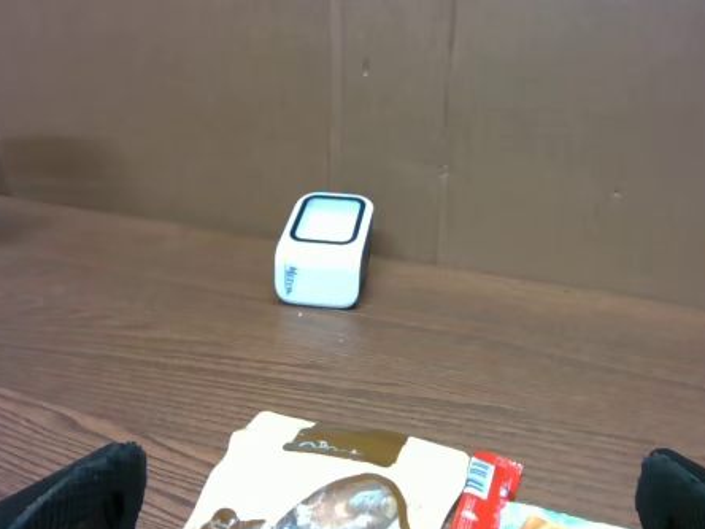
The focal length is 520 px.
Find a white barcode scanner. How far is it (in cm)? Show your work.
Position in the image: (324, 251)
Opposite edges: (277, 243), (367, 255)
Size in the image = √((367 - 277)² + (255 - 243)²) = 91 px
Actual size ≈ 9.3 cm
Distance = focal length × actual size / size in the image = 520 × 9.3 / 91 = 53.1 cm
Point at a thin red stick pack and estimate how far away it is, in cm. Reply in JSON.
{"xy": [473, 509], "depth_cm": 29.9}
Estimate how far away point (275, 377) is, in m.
0.425
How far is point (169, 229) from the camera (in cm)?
73.5
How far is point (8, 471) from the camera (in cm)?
32.5
